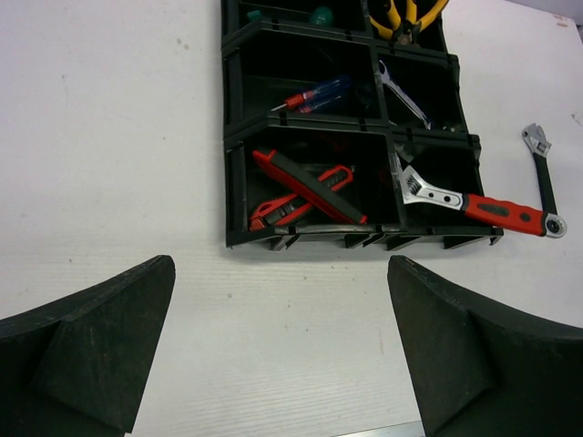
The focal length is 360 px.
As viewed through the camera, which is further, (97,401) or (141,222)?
(141,222)

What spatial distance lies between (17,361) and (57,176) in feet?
1.125

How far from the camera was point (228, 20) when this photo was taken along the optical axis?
0.424 metres

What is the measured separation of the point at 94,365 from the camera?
9.1 cm

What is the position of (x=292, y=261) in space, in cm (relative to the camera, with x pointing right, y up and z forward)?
(-0.2, -4.3, 39.8)

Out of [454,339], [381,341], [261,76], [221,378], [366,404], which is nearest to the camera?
[454,339]

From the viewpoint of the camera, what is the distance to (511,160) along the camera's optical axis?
21.93 inches

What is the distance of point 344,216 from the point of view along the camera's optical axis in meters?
0.379

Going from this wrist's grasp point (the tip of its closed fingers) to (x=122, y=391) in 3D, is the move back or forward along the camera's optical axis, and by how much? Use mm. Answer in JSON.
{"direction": "back", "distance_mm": 44}

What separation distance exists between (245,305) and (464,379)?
0.302 m

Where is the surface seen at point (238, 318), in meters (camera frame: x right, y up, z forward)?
(-0.057, -0.097, 0.363)

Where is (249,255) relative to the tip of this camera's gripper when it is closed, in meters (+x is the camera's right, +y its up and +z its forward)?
(-0.043, -0.018, 0.235)

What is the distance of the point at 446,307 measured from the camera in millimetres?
93

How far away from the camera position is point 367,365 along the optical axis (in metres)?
0.390

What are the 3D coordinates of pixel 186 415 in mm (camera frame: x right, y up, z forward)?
(-99, -177, 323)

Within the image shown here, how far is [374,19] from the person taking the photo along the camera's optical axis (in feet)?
1.602

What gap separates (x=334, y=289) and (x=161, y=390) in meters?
0.201

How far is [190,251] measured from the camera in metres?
0.367

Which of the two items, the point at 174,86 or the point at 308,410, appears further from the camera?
the point at 174,86

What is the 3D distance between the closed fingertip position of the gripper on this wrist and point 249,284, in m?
0.235

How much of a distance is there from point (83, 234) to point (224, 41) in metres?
0.265

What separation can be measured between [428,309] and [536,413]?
43 millimetres

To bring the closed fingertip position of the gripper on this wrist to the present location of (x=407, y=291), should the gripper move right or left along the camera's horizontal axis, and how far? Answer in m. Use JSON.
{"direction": "right", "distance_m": 0.046}

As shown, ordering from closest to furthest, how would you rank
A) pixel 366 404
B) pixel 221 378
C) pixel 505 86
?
pixel 221 378
pixel 366 404
pixel 505 86

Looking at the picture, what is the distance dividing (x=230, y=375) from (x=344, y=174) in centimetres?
25.3

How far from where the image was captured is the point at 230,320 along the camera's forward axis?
359 mm

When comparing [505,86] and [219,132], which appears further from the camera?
[505,86]
